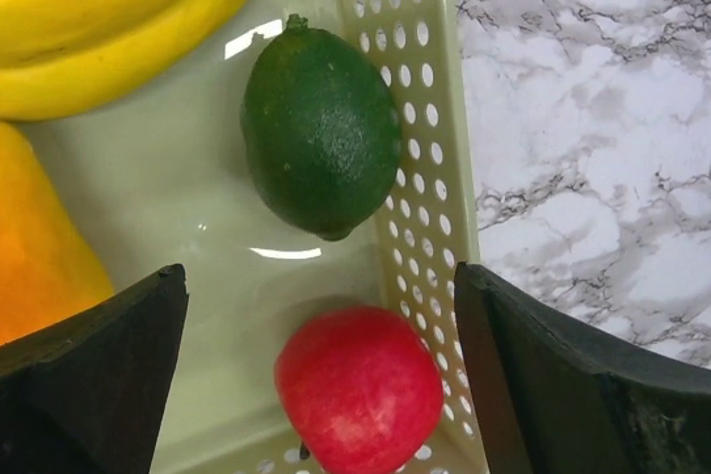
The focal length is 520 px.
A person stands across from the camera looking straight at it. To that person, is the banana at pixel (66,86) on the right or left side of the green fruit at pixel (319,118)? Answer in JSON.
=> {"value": "right"}
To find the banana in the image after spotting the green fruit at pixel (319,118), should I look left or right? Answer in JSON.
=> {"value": "left"}
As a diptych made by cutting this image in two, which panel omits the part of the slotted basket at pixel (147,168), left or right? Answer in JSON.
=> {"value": "right"}
